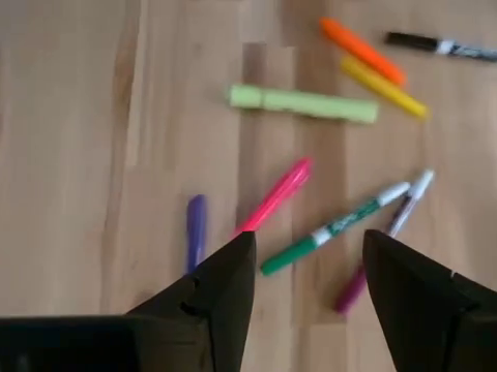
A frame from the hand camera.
If a robot mixed up left and right and fetched what it thought was the left one of the short purple marker at pixel 195,223 and the pink marker at pixel 275,194 in this image, which would it bring, the short purple marker at pixel 195,223 or the pink marker at pixel 275,194? The pink marker
A list of the two items meant to run from left to right was accidentally written right to left. Which item heads that mistaken list, the pink marker at pixel 275,194 or the short purple marker at pixel 195,223? The pink marker
Would a person facing the camera need to reach to their right to get the green-capped white marker at pixel 335,227? No
